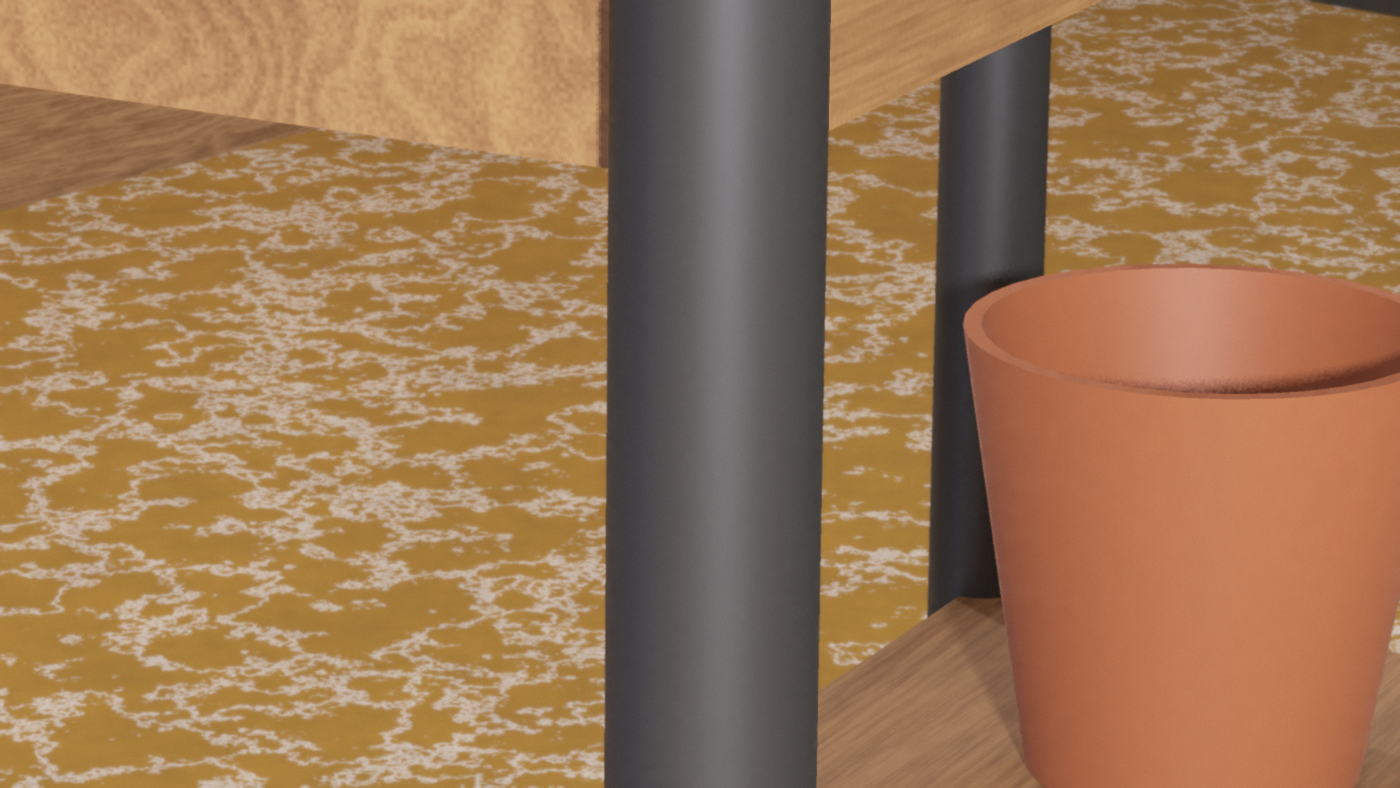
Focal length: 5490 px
* **the cup at (1192, 519) camera range:** 88.1 cm
* **viewer distance to the spot at (1323, 626):** 89.5 cm
* **sensor-to-spot at (618, 540) distance:** 50.3 cm
* **shallower of the spot at (187, 42) and the spot at (189, 761):** the spot at (187, 42)
* **depth at the spot at (763, 224):** 49.0 cm
